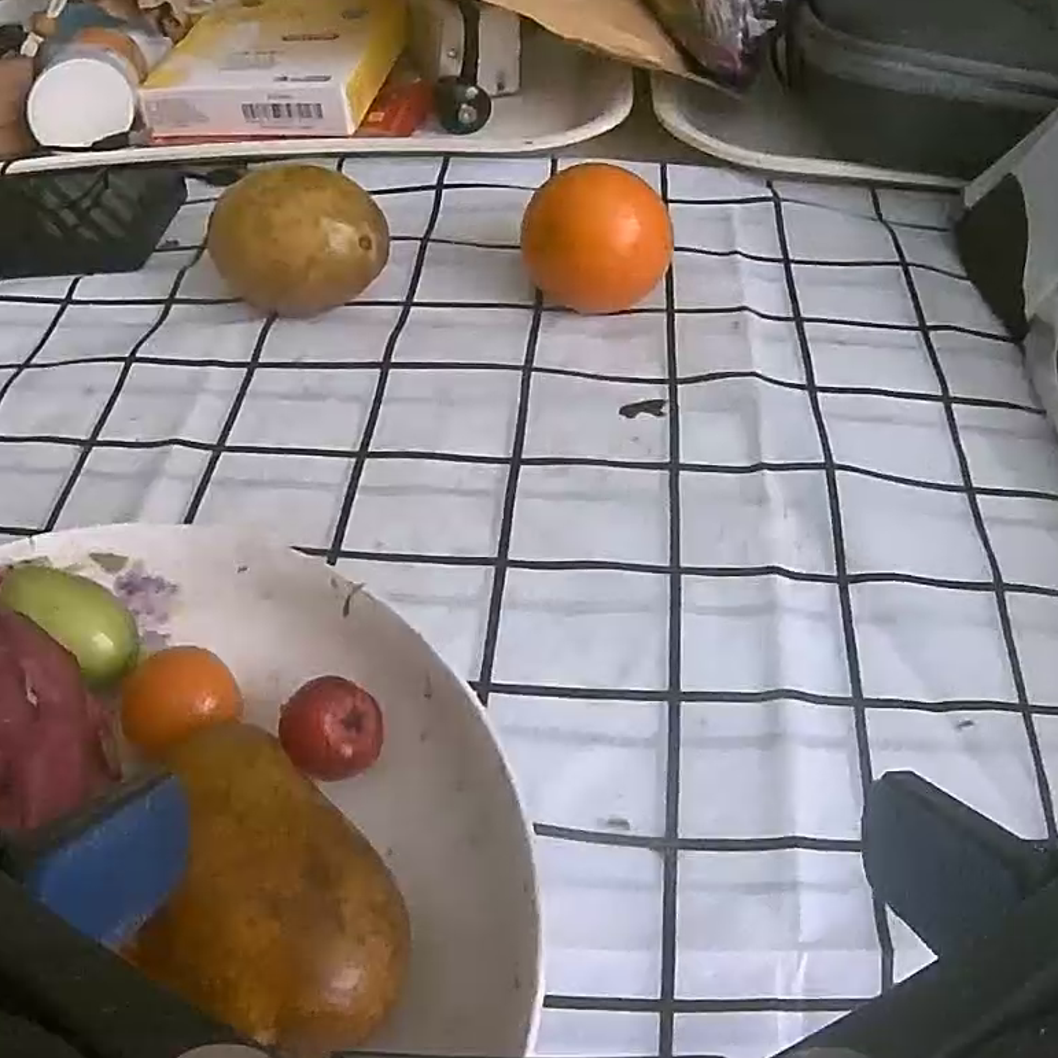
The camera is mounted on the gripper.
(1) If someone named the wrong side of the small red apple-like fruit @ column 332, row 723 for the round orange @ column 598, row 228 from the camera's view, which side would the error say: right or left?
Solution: left
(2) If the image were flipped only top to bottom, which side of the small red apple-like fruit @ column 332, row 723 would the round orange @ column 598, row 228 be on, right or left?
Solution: right
